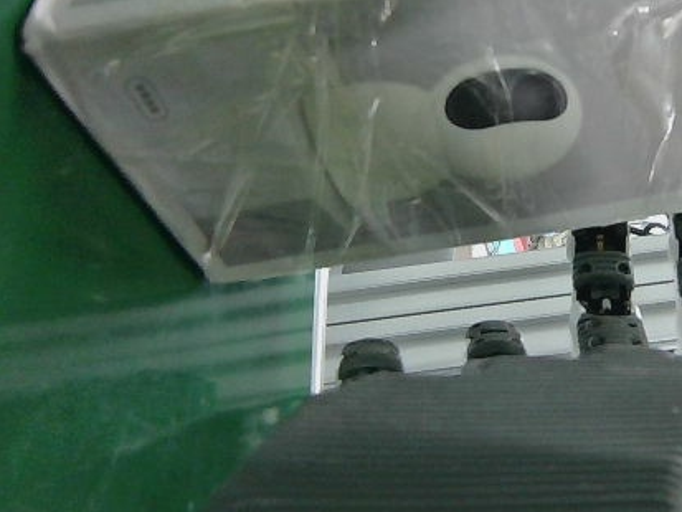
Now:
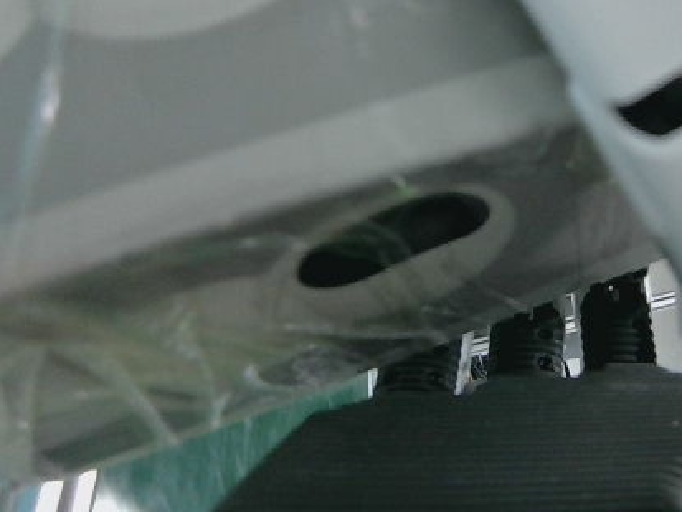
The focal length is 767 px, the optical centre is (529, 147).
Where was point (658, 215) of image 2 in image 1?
moved
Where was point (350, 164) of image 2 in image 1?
out of view
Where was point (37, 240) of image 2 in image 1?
out of view
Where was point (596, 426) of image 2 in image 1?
on the gripper
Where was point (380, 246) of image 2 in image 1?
on the gripper
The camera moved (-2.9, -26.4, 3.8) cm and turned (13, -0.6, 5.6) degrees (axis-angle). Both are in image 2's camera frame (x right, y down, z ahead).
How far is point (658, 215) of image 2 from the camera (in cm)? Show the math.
In image 1: it moved, so can't triangulate
Depth by eye ≈ 7.8 cm
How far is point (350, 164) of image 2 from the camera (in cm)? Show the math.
In image 1: out of view, so can't triangulate
Depth by eye ≈ 8.4 cm
